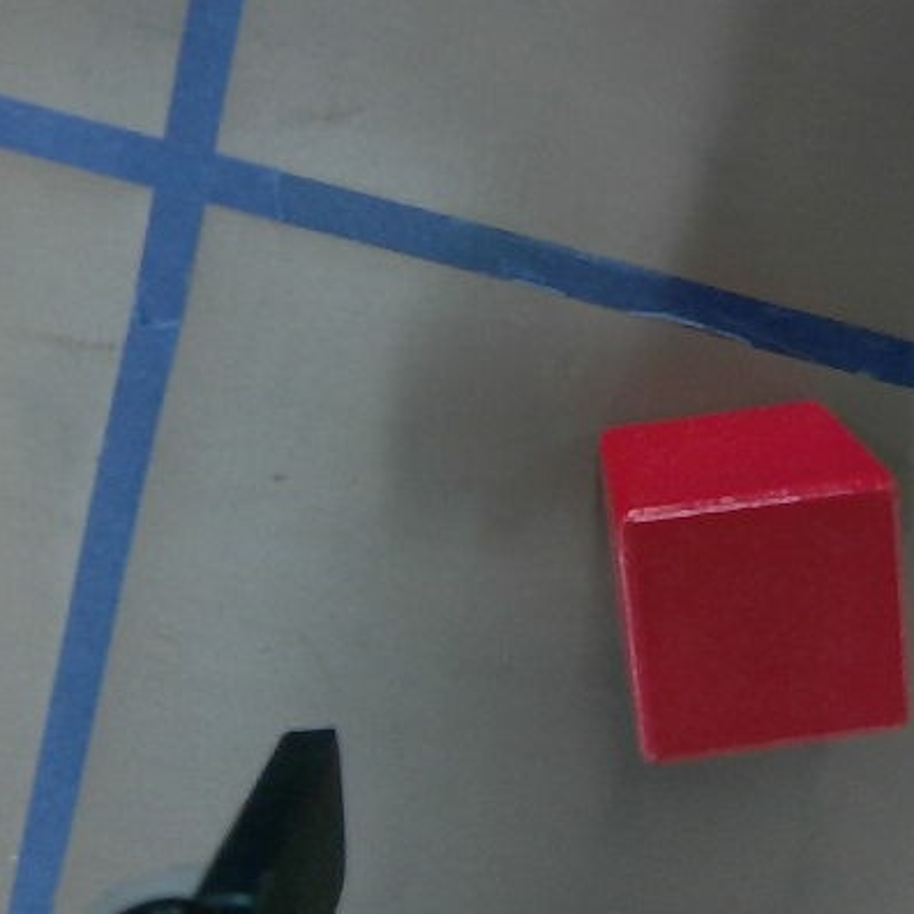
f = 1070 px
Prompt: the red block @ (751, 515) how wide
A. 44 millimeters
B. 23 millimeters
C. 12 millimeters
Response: A.

